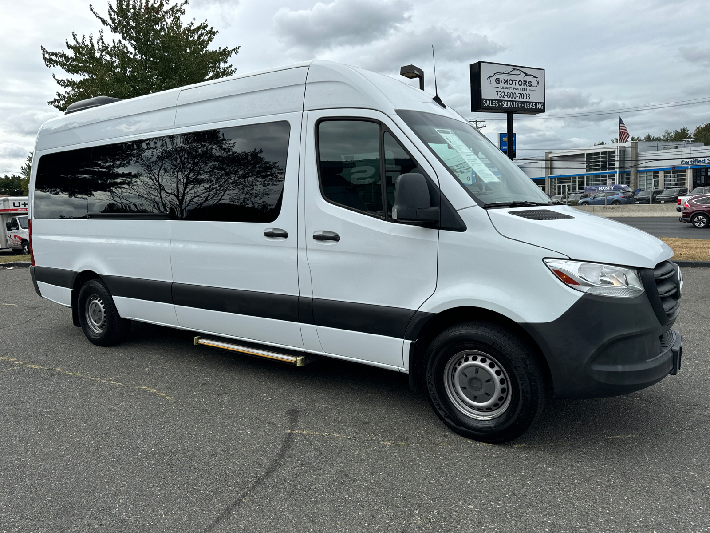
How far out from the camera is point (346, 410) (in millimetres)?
4051

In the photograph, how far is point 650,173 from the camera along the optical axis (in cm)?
6494

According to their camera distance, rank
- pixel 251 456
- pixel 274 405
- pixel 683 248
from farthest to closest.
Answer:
pixel 683 248
pixel 274 405
pixel 251 456

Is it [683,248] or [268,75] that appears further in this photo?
[683,248]

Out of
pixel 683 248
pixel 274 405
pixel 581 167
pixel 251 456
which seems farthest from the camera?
pixel 581 167

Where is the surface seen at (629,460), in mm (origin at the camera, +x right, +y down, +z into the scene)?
(1626, 1146, 3191)

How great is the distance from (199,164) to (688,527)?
429 cm

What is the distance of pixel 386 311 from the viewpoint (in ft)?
12.2

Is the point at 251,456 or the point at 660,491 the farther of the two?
the point at 251,456

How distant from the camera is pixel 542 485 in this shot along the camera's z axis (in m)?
2.96

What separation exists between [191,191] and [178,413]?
6.39 feet

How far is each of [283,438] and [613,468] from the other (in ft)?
6.66

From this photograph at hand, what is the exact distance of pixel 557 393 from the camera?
320 centimetres

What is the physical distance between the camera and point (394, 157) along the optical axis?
143 inches

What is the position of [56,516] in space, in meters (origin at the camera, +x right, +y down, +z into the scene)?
(-1.54, 1.29, 2.78)

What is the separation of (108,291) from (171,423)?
8.12 ft

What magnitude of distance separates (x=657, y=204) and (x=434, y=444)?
1402 inches

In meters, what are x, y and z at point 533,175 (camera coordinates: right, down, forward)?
(23.00, -11.74, 69.50)

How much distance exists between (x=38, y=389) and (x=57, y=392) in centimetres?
23

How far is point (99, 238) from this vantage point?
573cm

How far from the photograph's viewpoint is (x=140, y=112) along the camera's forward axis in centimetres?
535

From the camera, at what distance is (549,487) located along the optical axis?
2926 mm
